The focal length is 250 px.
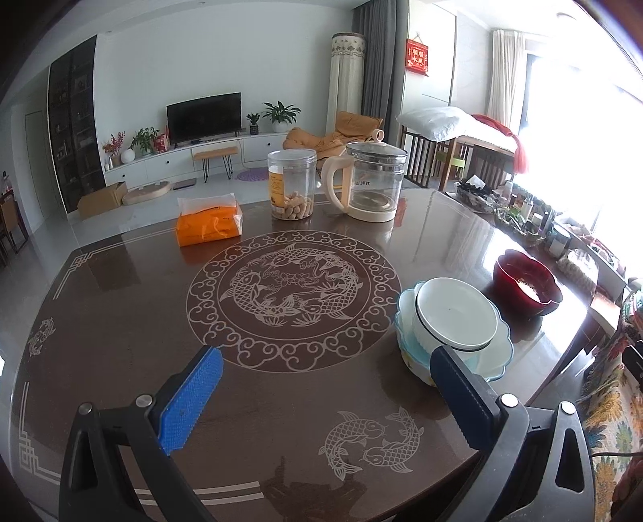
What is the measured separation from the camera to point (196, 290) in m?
0.38

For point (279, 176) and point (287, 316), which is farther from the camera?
point (279, 176)

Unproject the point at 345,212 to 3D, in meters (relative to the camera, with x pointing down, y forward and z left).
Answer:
(-0.163, 0.614, -0.051)

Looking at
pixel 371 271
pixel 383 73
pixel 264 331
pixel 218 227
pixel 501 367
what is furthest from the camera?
pixel 383 73

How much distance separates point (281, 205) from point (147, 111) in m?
2.90

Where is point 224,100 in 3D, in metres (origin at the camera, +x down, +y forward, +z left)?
(-1.989, 2.115, 1.141)

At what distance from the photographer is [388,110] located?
2.15m

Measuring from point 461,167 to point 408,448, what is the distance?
2579 millimetres

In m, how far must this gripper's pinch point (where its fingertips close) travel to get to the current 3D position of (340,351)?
0.20

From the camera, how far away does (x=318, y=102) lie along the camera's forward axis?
8.299ft

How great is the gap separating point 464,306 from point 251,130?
298.0 cm

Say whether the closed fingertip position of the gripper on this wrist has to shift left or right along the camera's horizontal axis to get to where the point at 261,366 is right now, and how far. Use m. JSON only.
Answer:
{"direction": "left", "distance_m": 0.081}

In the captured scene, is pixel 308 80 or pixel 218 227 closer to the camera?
pixel 218 227

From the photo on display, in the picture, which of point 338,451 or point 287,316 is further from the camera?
point 287,316

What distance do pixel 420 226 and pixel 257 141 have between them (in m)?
2.55

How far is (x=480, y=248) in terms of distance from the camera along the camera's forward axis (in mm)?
549

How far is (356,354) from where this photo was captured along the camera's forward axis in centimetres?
31.2

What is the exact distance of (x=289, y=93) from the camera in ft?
7.70

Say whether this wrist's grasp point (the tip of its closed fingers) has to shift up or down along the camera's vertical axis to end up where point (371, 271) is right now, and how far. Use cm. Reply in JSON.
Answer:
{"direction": "up", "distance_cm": 4.4}

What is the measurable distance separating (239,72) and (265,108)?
591 millimetres

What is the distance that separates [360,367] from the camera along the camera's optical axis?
29.7cm

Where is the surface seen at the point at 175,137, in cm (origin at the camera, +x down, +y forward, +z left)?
(-160.0, 213.8, 173.9)

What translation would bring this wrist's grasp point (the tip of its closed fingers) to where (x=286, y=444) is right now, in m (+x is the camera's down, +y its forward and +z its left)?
(0.144, 0.085, 0.041)

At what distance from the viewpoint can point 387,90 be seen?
2003 millimetres

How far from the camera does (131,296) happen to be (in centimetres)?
35.8

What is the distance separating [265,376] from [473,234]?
0.64m

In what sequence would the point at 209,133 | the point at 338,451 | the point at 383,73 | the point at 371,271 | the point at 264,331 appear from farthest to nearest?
the point at 209,133 → the point at 383,73 → the point at 371,271 → the point at 264,331 → the point at 338,451
